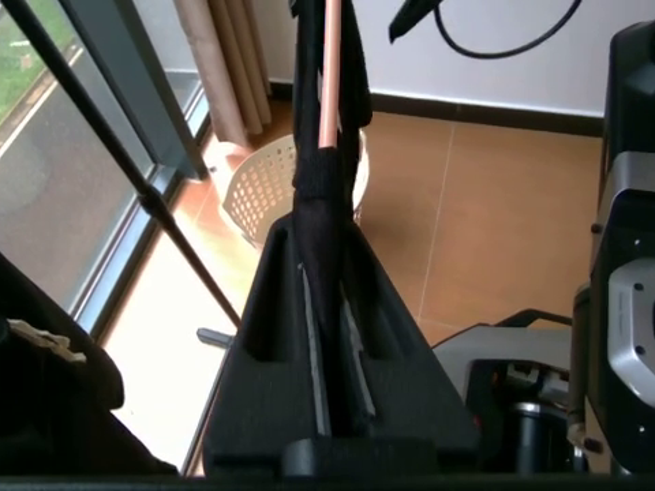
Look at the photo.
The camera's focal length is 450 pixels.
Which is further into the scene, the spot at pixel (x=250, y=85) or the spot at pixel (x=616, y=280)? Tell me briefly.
The spot at pixel (x=250, y=85) is the farther one.

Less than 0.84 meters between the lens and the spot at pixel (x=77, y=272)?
no

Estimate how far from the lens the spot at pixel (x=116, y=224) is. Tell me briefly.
Roughly 1.47 meters.

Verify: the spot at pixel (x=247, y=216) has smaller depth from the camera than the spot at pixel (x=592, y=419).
no

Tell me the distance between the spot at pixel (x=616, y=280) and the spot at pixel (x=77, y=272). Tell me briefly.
I get 1.39 meters.

